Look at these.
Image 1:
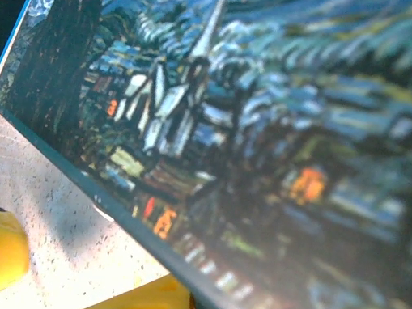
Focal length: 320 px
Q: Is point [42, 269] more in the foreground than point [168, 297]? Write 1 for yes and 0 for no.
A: 0
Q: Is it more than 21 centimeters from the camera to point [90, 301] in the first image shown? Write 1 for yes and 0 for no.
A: 0
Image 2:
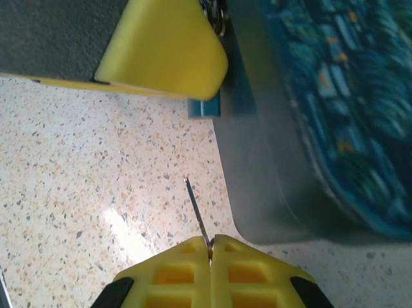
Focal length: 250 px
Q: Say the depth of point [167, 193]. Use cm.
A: 16.5 centimeters.
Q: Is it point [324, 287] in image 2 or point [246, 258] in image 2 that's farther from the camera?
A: Point [324, 287] in image 2.
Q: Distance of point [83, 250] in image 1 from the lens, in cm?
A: 18.2 centimeters.
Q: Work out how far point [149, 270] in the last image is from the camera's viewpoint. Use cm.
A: 6.7 centimeters.
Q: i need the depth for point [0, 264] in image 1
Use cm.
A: 11.7 centimeters.
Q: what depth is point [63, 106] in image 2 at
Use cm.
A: 21.1 centimeters.
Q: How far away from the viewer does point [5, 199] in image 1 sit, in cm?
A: 29.1 centimeters.
